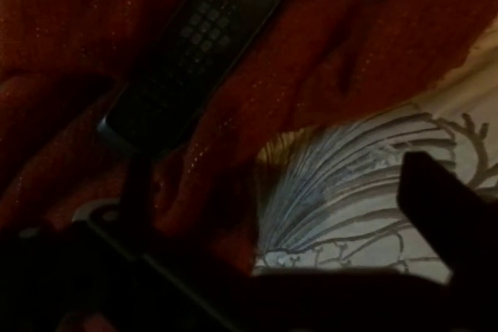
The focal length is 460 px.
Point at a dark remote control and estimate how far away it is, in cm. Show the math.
Position in the image: (222, 14)
Edges: (164, 31), (225, 74)
Apparent span = √((225 - 164)² + (74 - 31)²) = 75 px
Actual span ≈ 4.7 cm
Depth = focal length · actual span / apparent span = 460 · 4.7 / 75 = 28.8 cm
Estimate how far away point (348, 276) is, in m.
0.095
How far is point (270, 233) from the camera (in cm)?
26.9
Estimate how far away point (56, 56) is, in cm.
27.3
